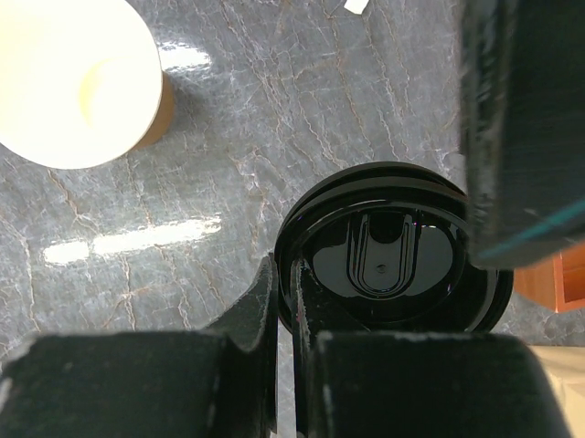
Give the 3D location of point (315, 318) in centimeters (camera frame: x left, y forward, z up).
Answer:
(-0.6, 8.8, -2.4)

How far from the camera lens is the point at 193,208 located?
272 mm

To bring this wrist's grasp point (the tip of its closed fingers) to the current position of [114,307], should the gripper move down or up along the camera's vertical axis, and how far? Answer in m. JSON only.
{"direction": "down", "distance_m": 0.048}

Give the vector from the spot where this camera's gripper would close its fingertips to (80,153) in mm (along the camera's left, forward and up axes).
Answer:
(100, 23, 53)

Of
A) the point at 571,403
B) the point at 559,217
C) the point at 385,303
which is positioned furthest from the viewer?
the point at 571,403

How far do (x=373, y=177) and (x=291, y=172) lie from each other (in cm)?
15.1

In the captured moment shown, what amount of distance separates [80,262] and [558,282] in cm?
35.7

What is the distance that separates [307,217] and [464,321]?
77mm

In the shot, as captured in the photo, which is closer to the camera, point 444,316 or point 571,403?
point 444,316

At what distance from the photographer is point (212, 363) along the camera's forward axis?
0.034 meters

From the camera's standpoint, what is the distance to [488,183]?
6.8 centimetres

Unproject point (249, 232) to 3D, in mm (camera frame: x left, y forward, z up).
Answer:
(33, 279, -10)

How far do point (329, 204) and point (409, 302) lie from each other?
0.063m

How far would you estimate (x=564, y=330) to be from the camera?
323mm

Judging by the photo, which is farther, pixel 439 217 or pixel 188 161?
pixel 188 161

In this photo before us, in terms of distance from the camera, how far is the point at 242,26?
25.5 centimetres

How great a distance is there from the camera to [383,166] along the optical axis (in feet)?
0.436

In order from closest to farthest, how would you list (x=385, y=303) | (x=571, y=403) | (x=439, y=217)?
(x=439, y=217) → (x=385, y=303) → (x=571, y=403)

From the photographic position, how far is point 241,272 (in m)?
0.284

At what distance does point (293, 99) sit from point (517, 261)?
215 mm

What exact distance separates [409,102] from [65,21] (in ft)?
0.742

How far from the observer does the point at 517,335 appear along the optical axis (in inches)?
12.58

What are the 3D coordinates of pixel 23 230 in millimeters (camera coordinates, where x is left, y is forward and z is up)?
(199, 262, -8)

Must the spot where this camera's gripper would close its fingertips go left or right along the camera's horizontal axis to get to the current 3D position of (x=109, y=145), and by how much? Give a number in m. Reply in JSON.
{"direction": "left", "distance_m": 0.086}

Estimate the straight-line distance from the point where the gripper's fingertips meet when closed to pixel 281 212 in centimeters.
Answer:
13.3

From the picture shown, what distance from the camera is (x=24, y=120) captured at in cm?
16.8
